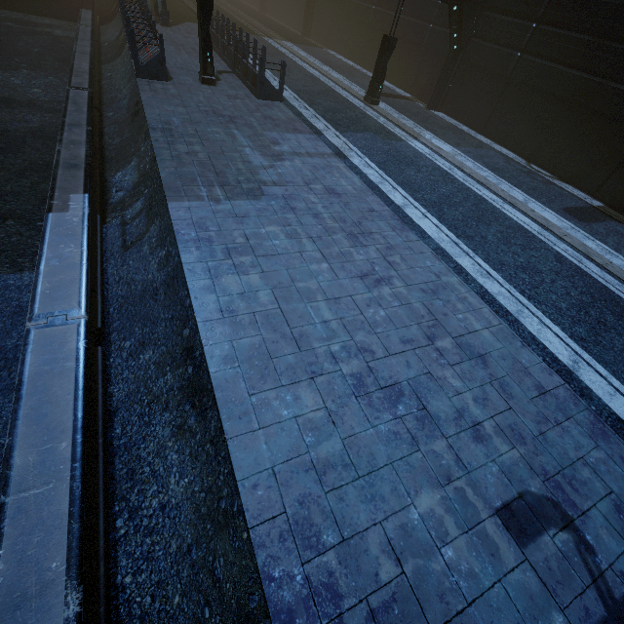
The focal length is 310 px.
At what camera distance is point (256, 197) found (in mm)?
6805

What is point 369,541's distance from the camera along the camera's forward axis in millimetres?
2912

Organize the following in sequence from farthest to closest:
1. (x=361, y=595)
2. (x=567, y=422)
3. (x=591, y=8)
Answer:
1. (x=591, y=8)
2. (x=567, y=422)
3. (x=361, y=595)

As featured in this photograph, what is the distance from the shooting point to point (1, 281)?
17.5ft

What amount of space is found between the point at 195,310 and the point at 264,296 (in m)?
1.03

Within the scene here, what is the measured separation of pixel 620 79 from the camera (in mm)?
10508

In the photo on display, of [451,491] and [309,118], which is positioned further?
[309,118]

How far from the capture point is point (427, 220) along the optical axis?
303 inches

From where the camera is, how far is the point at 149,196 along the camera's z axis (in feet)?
22.6

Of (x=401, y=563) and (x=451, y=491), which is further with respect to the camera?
(x=451, y=491)

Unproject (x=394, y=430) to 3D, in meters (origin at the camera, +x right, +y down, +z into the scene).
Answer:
(0.98, 1.41, 3.72)

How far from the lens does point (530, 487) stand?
358 cm

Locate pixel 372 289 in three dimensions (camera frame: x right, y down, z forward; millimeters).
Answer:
(1066, -401, 5457)

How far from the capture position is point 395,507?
315cm

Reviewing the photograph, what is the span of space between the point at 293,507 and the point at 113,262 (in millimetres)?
5543

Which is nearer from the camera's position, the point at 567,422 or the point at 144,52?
the point at 567,422

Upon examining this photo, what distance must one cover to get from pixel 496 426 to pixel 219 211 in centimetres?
586

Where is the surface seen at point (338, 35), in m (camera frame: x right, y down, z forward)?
(2.05, -21.10, 23.81)

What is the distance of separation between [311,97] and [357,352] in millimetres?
13560

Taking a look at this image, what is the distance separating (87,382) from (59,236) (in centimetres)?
307

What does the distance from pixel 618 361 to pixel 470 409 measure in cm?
353

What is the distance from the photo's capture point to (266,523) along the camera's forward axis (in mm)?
2852

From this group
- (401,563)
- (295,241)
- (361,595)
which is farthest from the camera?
(295,241)
